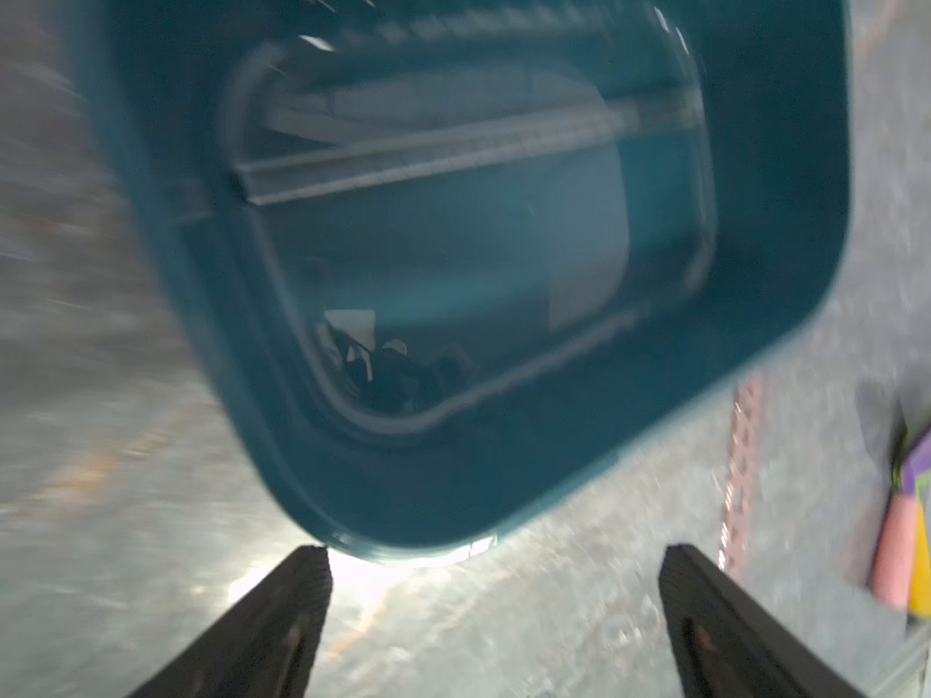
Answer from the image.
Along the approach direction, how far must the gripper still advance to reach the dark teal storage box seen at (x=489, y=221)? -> 108 mm.
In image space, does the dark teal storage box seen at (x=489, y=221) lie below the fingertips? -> Nope.
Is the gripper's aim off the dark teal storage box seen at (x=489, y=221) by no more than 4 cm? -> Nope.
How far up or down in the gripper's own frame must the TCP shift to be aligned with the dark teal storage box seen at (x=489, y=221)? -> 56 mm up.
